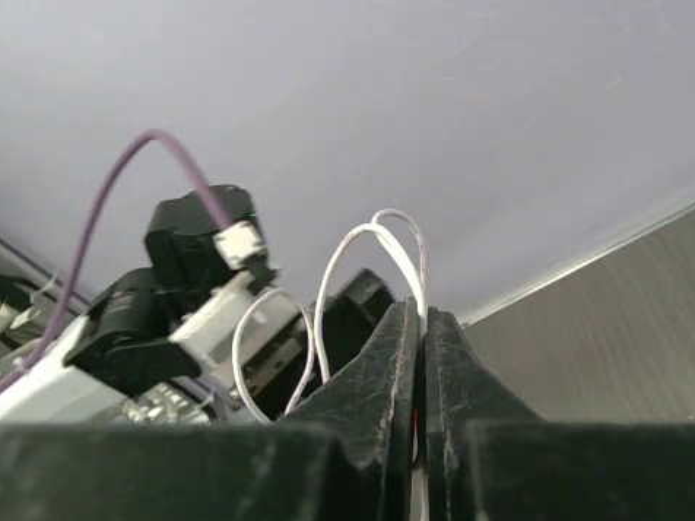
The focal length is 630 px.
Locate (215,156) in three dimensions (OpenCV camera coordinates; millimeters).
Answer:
(-149, -120, 752)

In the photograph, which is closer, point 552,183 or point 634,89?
point 634,89

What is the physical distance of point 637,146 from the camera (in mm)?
732

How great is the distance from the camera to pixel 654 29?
2.101 feet

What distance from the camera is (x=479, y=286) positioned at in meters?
0.874

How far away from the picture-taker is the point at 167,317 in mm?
446

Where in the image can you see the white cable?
[400,257]

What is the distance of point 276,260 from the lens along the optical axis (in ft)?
2.774

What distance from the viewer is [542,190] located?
2.535 ft

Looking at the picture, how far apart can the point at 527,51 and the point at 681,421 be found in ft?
1.341

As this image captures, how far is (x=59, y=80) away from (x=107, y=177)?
0.381ft

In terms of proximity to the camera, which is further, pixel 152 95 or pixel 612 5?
pixel 152 95

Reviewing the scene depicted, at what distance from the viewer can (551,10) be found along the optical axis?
2.078 ft

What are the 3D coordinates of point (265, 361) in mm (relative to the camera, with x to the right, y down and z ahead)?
(-45, 57, 369)

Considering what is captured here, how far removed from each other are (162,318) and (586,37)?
20.27 inches

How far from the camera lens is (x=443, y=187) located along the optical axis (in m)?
0.772

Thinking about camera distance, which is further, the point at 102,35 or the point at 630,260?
the point at 630,260

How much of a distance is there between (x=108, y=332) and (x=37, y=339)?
0.528m
